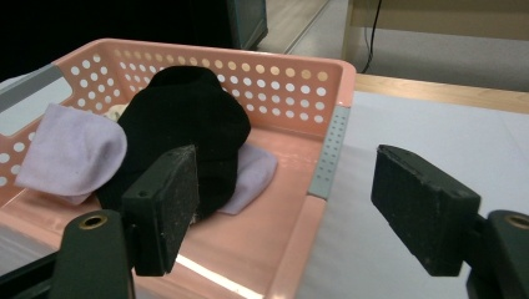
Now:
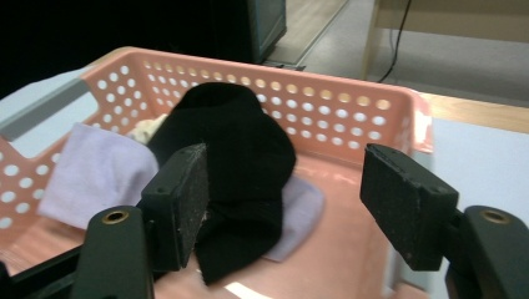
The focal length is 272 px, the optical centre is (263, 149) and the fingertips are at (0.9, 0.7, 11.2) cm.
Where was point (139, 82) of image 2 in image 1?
[111, 70]
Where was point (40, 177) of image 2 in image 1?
[17, 153]
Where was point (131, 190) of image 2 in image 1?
[101, 158]
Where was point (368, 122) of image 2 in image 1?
[313, 94]
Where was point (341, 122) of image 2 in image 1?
[291, 96]
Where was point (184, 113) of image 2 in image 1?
[149, 92]
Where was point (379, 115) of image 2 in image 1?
[321, 86]
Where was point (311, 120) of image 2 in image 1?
[265, 95]
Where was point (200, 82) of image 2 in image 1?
[166, 67]
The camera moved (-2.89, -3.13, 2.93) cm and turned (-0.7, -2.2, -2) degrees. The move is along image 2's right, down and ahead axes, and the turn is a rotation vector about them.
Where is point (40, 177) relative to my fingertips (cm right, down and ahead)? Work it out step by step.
Match in image 1: (17, 153)
Lens distortion: small
Corrected for the turn = (17, 153) rotated by (0.7, 2.2, 2) degrees = (35, 141)
Disparity in y = 141 − 177 = -36 px
Pixels from centre = 141 − 149 = -8 px
Depth = (focal length × move down − pixels from centre × move ahead) ÷ disparity = (272 × (-3.13) − (-8) × 2.93) ÷ (-36) = (-851.36 − (-23.44)) ÷ (-36) = -827.92 ÷ (-36) = 23.0 cm
Right of the camera ≈ -19.1 cm
Down from the camera ≈ 2.4 cm
Offset = (right, down, depth) − fingertips = (-19.1, 2.4, 23.0) − (0.9, 0.7, 11.2) = (-20.0, 1.7, 11.8) cm
Is that point where the fingertips would close? no
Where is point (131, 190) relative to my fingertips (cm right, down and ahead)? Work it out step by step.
Match in image 1: (101, 158)
Lens distortion: small
Corrected for the turn = (101, 158) rotated by (0.7, 2.2, 2) degrees = (115, 149)
Disparity in y = 149 − 190 = -41 px
Pixels from centre = 149 − 149 = 0 px
Depth = (focal length × move down − pixels from centre × move ahead) ÷ disparity = (272 × (-3.13) − 0 × 2.93) ÷ (-41) = (-851.36 − 0) ÷ (-41) = -851.36 ÷ (-41) = 20.8 cm
Right of the camera = (x − centre x) × depth ÷ focal length = (131 − 263) × 20.8 ÷ 272 = -10.1 cm
Down from the camera = (y − centre y) × depth ÷ focal length = (190 − 149) × 20.8 ÷ 272 = 3.1 cm
Offset = (right, down, depth) − fingertips = (-10.1, 3.1, 20.8) − (0.9, 0.7, 11.2) = (-11.0, 2.4, 9.6) cm
Is that point where the fingertips would close? no
